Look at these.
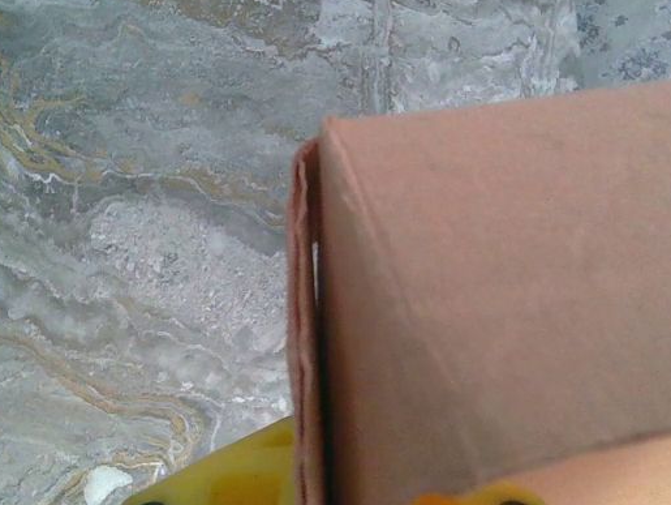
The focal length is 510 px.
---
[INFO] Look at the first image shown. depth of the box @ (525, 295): 6 cm
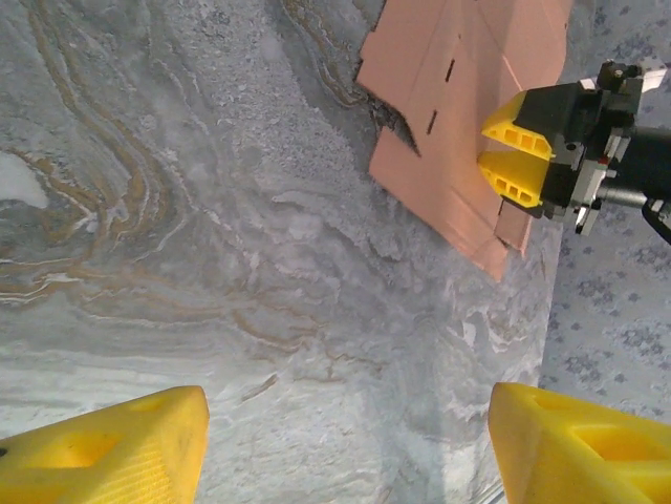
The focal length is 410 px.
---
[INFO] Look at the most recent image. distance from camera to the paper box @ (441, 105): 31 cm
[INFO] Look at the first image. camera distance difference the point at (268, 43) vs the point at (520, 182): 21 cm
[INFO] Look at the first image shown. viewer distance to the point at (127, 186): 24 cm
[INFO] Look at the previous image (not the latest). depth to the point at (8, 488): 21 cm
